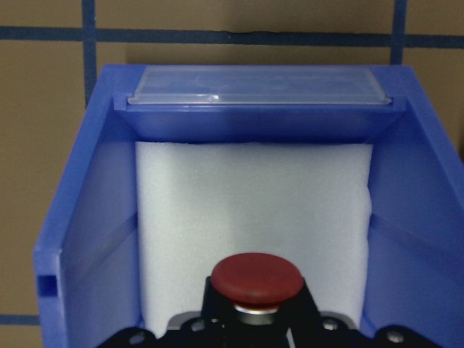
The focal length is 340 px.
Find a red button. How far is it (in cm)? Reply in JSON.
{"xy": [257, 280], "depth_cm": 13.5}
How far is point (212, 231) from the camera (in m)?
0.248
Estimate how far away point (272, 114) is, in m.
0.207
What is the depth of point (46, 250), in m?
0.140
